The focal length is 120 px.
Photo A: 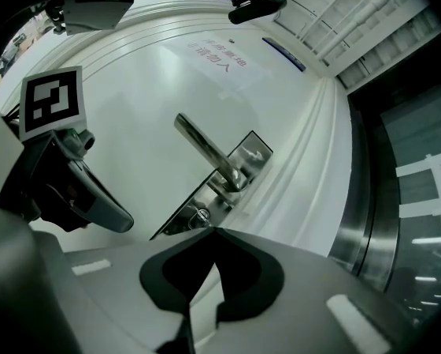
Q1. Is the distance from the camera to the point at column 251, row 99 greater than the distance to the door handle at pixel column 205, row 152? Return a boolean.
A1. true

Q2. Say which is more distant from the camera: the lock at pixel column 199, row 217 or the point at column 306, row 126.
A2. the point at column 306, row 126

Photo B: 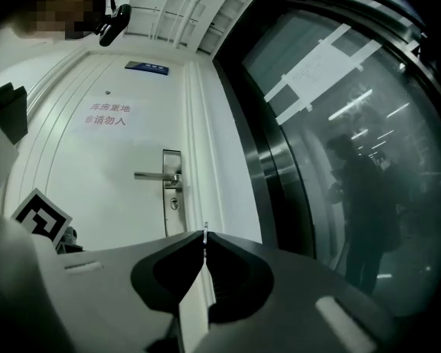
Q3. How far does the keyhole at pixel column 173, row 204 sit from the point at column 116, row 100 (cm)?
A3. 53.0 cm

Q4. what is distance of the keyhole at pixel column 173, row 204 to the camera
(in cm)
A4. 34.8 cm

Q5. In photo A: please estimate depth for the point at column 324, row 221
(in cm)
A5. 21.5 cm

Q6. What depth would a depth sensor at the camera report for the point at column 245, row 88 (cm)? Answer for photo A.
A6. 26.6 cm

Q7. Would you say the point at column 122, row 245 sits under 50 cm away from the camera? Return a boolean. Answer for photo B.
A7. true

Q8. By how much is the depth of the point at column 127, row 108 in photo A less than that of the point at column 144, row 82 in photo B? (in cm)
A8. 26.3 cm

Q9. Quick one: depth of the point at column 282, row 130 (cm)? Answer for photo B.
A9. 52.1 cm

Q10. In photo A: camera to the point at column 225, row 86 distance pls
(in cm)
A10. 24.8 cm

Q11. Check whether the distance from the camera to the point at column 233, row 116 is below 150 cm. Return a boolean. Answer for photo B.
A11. true

